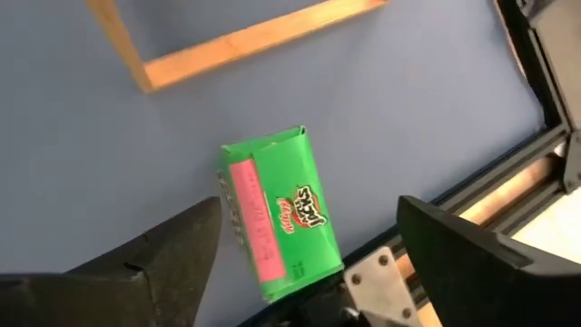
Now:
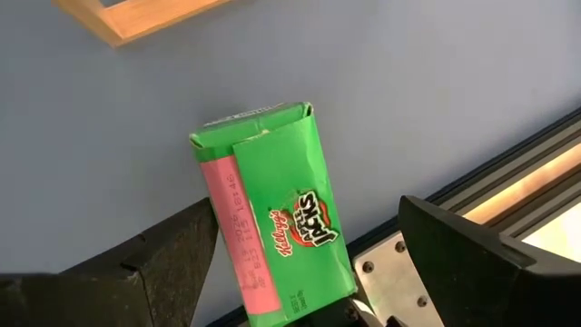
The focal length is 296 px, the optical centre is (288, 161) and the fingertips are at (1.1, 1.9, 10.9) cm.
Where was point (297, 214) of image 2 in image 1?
[296, 202]
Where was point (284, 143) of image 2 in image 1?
[287, 151]
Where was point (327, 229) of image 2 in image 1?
[318, 215]
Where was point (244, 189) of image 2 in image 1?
[260, 182]
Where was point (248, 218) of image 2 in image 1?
[262, 203]
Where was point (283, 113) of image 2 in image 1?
[285, 132]
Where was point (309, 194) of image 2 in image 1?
[304, 188]
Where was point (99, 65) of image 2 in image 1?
[135, 106]
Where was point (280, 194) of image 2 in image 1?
[284, 187]
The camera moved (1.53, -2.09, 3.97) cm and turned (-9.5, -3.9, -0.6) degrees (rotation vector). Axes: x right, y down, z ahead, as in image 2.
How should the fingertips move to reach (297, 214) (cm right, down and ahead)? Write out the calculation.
Same point in image 1: (296, 202)
Lens distortion: small
Without the rotation = (296, 202) rotated by (9.5, 3.9, 0.6) degrees = (316, 153)
Parallax in y = 153 − 214 = -61 px
Pixels from centre = 153 − 161 = -8 px
Depth = (focal length × move down − pixels from centre × move ahead) / parallax = (296 × (-2.09) − (-8) × 3.97) / (-61) = (-618.64 − (-31.76)) / (-61) = -586.88 / (-61) = 9.6 cm
Right of the camera = (x − centre x) × depth / focal length = (297 − 288) × 9.6 / 296 = 0.3 cm
Down from the camera = (y − centre y) × depth / focal length = (214 − 161) × 9.6 / 296 = 1.7 cm
Offset = (right, down, depth) − fingertips = (0.3, 1.7, 9.6) − (1.1, 1.9, 10.9) = (-0.8, -0.2, -1.3) cm
Between the fingers? yes
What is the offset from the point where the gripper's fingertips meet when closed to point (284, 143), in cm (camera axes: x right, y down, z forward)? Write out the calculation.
Same point in image 1: (287, 151)
Lens distortion: small
Without the rotation = (287, 151) rotated by (9.5, 3.9, 0.6) degrees = (308, 101)
Parallax in y = 101 − 143 = -42 px
Pixels from centre = 101 − 161 = -60 px
Depth = (focal length × move down − pixels from centre × move ahead) / parallax = (296 × (-2.09) − (-60) × 3.97) / (-42) = (-618.64 − (-238.2)) / (-42) = -380.44 / (-42) = 9.1 cm
Right of the camera = (x − centre x) × depth / focal length = (284 − 288) × 9.1 / 296 = -0.1 cm
Down from the camera = (y − centre y) × depth / focal length = (143 − 161) × 9.1 / 296 = -0.6 cm
Offset = (right, down, depth) − fingertips = (-0.1, -0.6, 9.1) − (1.1, 1.9, 10.9) = (-1.2, -2.5, -1.8) cm
Between the fingers? no
